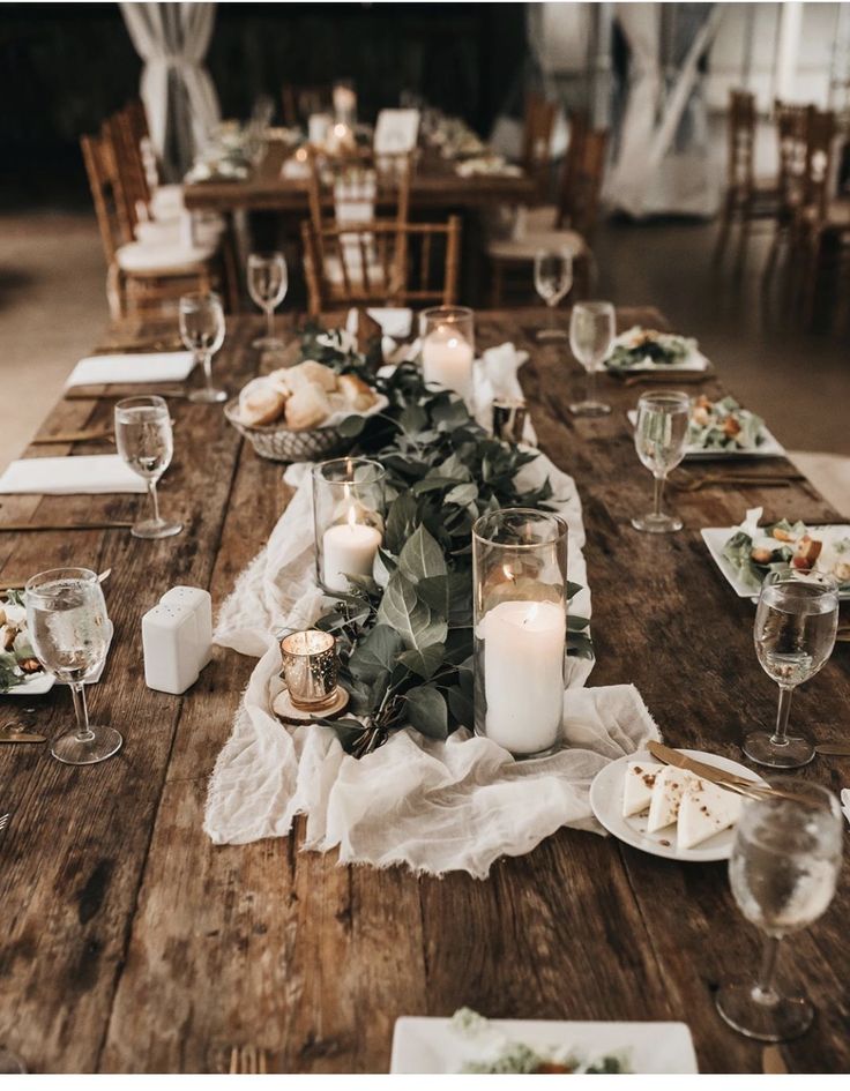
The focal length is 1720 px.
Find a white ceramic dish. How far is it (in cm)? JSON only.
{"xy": [542, 1035], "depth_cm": 129.1}
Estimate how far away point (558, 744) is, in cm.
161.4
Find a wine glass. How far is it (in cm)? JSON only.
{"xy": [73, 651], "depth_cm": 157.7}
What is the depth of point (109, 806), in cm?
155.9
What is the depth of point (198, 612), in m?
1.75
